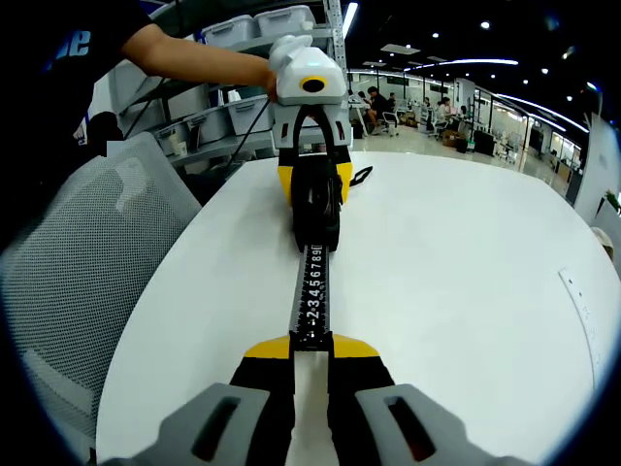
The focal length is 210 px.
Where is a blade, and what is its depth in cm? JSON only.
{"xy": [309, 327], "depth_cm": 12.3}
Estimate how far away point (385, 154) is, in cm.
46.7
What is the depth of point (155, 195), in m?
0.258
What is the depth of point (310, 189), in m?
0.185
